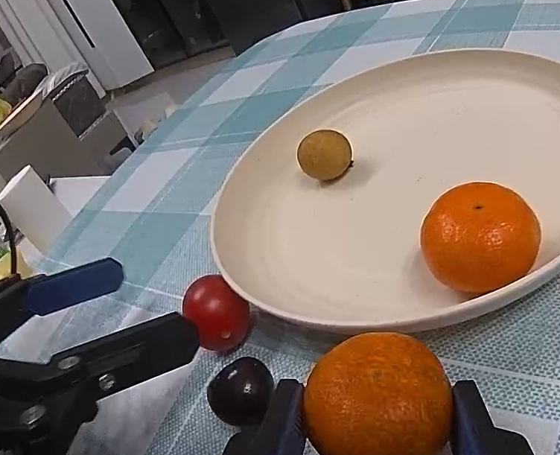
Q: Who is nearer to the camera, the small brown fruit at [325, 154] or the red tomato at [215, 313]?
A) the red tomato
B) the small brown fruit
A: A) the red tomato
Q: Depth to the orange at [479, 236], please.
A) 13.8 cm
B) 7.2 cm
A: A) 13.8 cm
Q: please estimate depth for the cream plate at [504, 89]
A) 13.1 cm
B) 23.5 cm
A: B) 23.5 cm
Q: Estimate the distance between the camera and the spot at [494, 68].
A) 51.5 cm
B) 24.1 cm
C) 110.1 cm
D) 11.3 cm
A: B) 24.1 cm
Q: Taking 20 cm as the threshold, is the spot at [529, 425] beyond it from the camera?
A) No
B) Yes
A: A) No
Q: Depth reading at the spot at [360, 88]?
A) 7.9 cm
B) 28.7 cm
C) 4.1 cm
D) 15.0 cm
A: B) 28.7 cm
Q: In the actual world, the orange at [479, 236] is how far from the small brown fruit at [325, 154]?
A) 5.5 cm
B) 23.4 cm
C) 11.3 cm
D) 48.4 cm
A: C) 11.3 cm
